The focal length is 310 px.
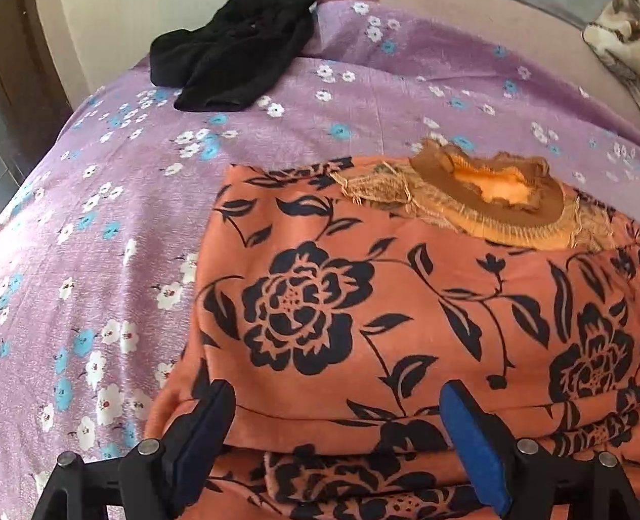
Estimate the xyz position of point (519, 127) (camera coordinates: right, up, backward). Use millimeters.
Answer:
(262, 189, -328)

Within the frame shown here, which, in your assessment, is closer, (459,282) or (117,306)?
(459,282)

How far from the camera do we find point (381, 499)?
95 millimetres

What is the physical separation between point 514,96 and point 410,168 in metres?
0.34

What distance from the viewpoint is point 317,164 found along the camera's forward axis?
0.25 m

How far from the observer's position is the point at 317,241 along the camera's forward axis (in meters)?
0.19

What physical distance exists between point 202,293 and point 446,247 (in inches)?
5.85

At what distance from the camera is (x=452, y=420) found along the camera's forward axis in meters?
0.09

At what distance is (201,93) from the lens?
0.36 meters

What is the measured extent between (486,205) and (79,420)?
1.089ft

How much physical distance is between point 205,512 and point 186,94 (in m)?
0.45

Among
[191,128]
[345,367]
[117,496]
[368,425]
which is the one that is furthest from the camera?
[191,128]

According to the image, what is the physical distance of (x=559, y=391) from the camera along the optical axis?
117mm

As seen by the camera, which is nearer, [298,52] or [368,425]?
[368,425]

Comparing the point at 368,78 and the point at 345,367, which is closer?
the point at 345,367

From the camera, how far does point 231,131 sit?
322 mm

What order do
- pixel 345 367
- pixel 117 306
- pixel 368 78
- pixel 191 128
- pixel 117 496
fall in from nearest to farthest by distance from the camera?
pixel 117 496 < pixel 345 367 < pixel 117 306 < pixel 191 128 < pixel 368 78

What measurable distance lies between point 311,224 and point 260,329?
3.01 inches

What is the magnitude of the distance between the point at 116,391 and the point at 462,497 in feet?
0.63

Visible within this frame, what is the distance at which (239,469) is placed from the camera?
10.9cm

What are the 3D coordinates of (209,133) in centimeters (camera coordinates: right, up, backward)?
(-12.5, 14.7, -31.9)

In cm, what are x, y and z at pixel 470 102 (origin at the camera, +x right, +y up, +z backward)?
(19.9, 22.2, -34.9)

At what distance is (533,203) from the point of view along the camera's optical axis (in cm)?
23.1
